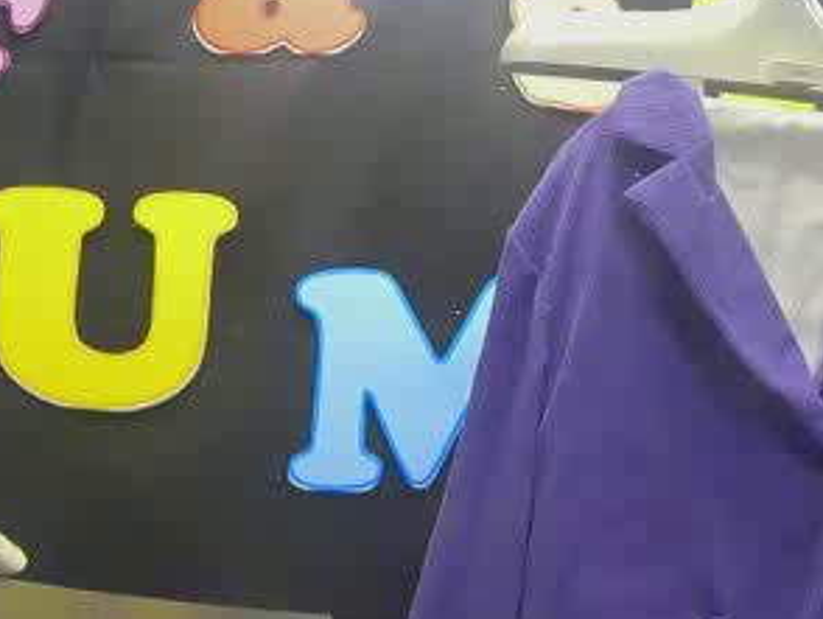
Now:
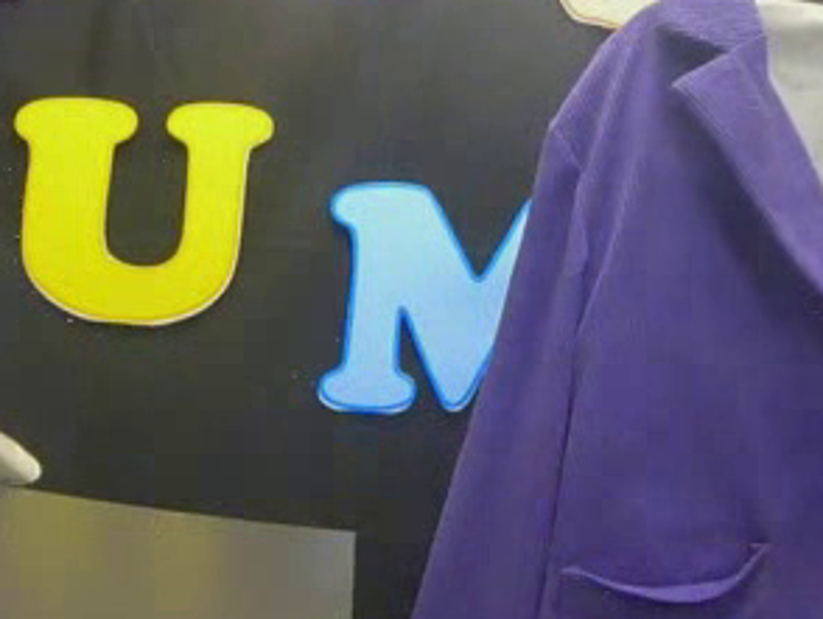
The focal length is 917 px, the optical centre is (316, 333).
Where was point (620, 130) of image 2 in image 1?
[575, 237]
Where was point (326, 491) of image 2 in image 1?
[301, 576]
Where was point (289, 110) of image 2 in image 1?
[253, 198]
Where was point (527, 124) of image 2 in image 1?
[486, 224]
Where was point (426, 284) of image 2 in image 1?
[391, 367]
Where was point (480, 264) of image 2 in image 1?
[441, 347]
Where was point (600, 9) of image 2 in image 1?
[557, 95]
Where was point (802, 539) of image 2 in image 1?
[755, 610]
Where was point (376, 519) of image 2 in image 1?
[351, 602]
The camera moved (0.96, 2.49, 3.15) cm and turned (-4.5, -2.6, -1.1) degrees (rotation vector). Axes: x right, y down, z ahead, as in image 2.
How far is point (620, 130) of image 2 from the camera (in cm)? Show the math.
In image 1: (575, 237)
Lens distortion: too large to triangulate
Depth: about 46.7 cm
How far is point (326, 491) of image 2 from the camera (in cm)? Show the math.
In image 1: (301, 576)
Lens distortion: too large to triangulate
Depth: about 104.6 cm
